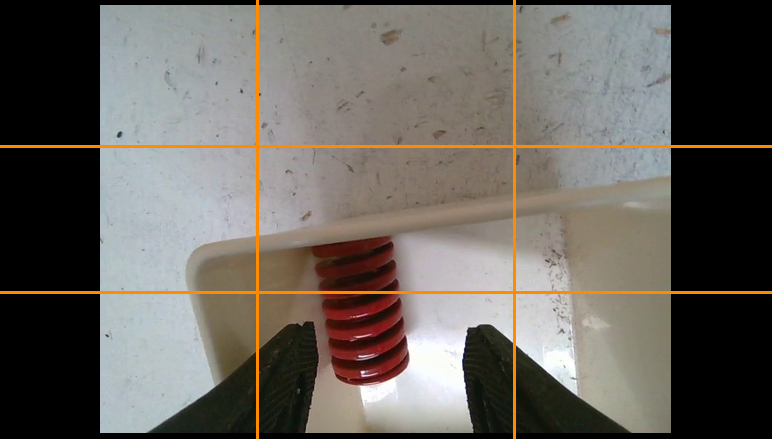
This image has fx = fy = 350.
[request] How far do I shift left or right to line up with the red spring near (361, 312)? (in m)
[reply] Left 0.011 m.
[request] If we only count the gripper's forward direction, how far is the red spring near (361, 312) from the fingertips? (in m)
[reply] 0.023 m.
